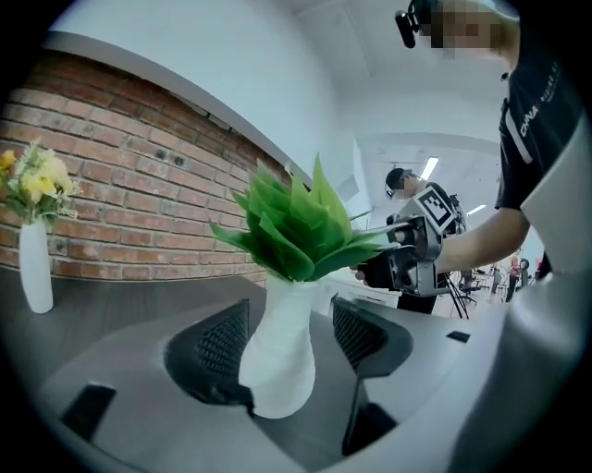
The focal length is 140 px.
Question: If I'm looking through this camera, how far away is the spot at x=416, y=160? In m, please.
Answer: about 2.43 meters

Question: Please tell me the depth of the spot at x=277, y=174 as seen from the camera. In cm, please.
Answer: about 85 centimeters

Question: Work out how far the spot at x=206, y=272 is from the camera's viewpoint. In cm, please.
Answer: about 54 centimeters

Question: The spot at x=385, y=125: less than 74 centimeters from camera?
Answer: no

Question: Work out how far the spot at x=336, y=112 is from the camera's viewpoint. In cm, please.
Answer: about 130 centimeters

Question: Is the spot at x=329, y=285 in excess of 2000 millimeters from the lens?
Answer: no

